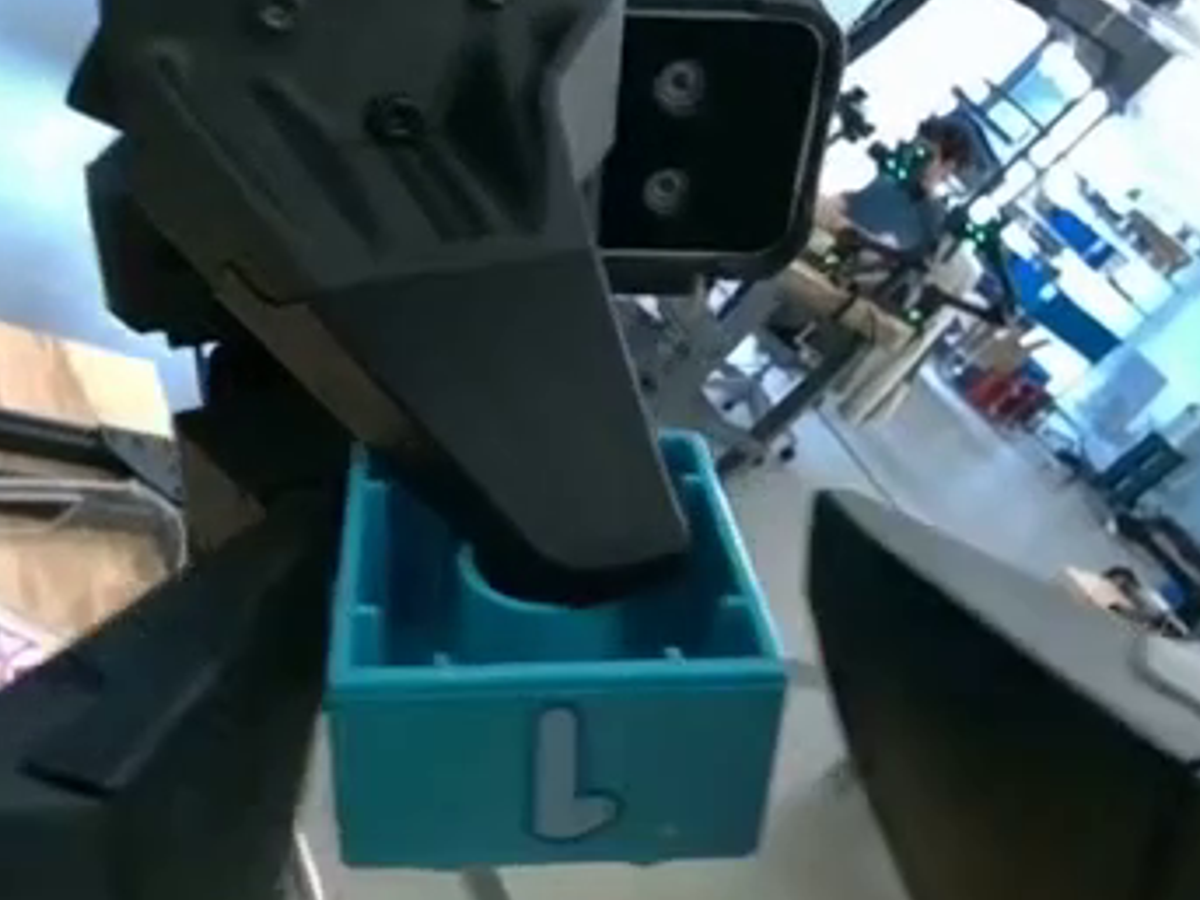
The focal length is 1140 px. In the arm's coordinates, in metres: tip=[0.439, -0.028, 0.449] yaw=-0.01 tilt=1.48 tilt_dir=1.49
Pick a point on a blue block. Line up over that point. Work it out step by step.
Blue block: pixel (554, 733)
Going straight down, the gripper lands at: (590, 562)
Gap right in the image ~ -0.008 m
Gap up in the image ~ -0.028 m
Image right, in the arm's axes = (cos(yaw), sin(yaw)) = (cos(-0.01), sin(-0.01)) = (1.000, -0.010)
Image up, in the arm's axes = (-sin(yaw), cos(yaw)) = (0.010, 1.000)
Move = gap right * image right + gap up * image up = -0.008 * (1.000, -0.010) + (-0.028) * (0.010, 1.000) = (-0.008, -0.028) m
New position = tip + move = (0.439, -0.028) + (-0.008, -0.028) = (0.431, -0.056) m
Distance to move = sqrt((-0.008)**2 + (-0.028)**2) = 0.029 m
Already lined up (within 0.02 m)? 0.029 >= 0.02, so no
